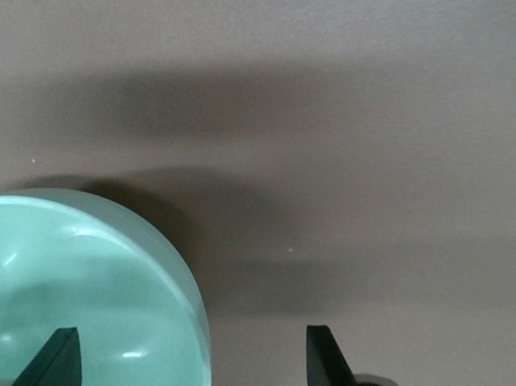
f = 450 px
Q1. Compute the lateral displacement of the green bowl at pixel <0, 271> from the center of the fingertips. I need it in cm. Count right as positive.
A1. -9.5

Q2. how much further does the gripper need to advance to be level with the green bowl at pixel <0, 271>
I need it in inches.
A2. 2.0

